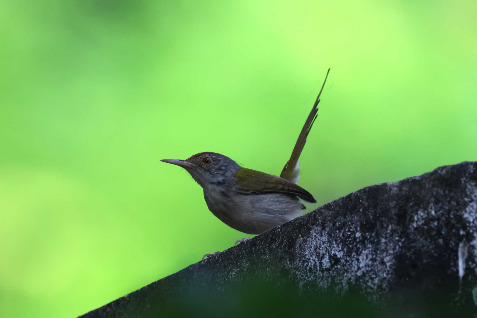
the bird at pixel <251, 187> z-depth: 0.300 meters.
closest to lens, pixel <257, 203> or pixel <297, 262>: Pixel <297, 262>.
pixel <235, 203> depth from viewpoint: 0.297 meters.
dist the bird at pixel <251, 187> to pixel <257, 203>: 0.009 meters.
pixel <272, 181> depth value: 0.299 meters.
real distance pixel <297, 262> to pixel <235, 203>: 0.095 meters.
